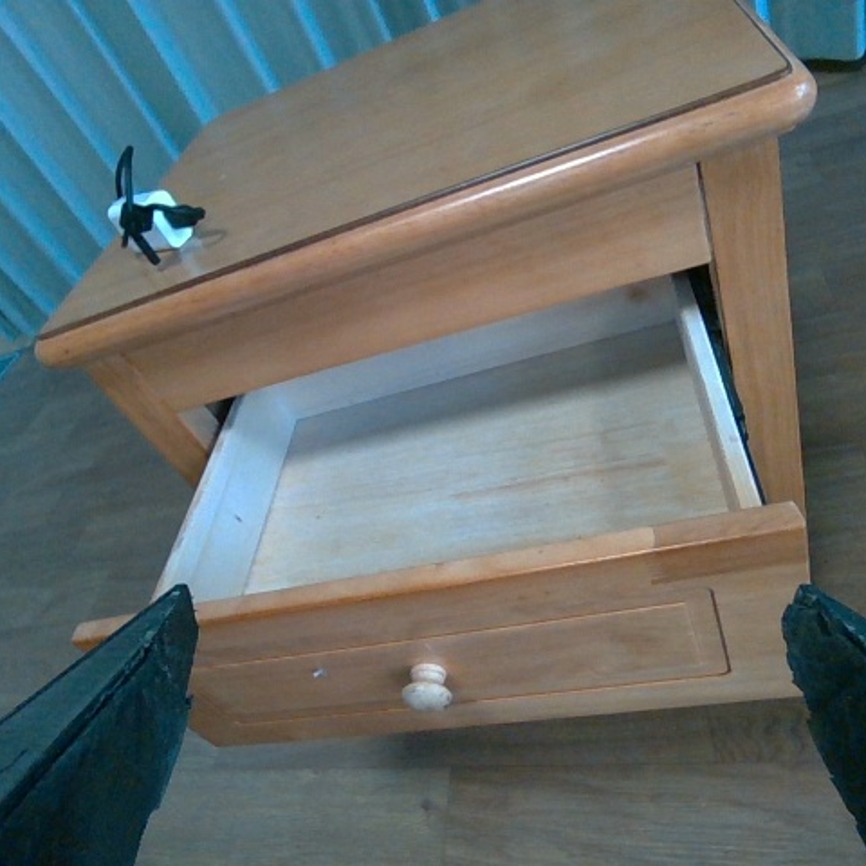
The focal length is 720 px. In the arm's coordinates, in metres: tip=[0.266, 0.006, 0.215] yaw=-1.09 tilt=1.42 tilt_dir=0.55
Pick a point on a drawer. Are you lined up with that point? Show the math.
Drawer: pixel (515, 504)
Going straight down, the gripper lands: below the image
Error right in the image ≈ -0.053 m
Error up in the image ≈ 0.278 m
Image right, in the arm's axes = (cos(yaw), sin(yaw)) = (cos(-1.09), sin(-1.09)) = (0.462, -0.887)
Image up, in the arm's axes = (-sin(yaw), cos(yaw)) = (0.887, 0.462)
Move = error right × image right + error up × image up = -0.053 × (0.462, -0.887) + 0.278 × (0.887, 0.462) = (0.222, 0.175) m
Goal = tip + move = (0.266, 0.006) + (0.222, 0.175) = (0.488, 0.181) m
Length of the move = √(0.222² + 0.175²) = 0.283 m
Lined up (within 0.02 m)? 0.283 ≥ 0.02, so no
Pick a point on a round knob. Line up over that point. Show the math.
Round knob: pixel (426, 695)
Going straight down, the gripper lands: below the image
Error right in the image ≈ -0.103 m
Error up in the image ≈ 0.133 m
Image right, in the arm's axes = (cos(yaw), sin(yaw)) = (cos(-1.09), sin(-1.09)) = (0.462, -0.887)
Image up, in the arm's axes = (-sin(yaw), cos(yaw)) = (0.887, 0.462)
Move = error right × image right + error up × image up = -0.103 × (0.462, -0.887) + 0.133 × (0.887, 0.462) = (0.070, 0.153) m
Goal = tip + move = (0.266, 0.006) + (0.070, 0.153) = (0.336, 0.159) m
Length of the move = √(0.070² + 0.153²) = 0.168 m
Lined up before moving (within 0.02 m)? 0.168 ≥ 0.02, so no
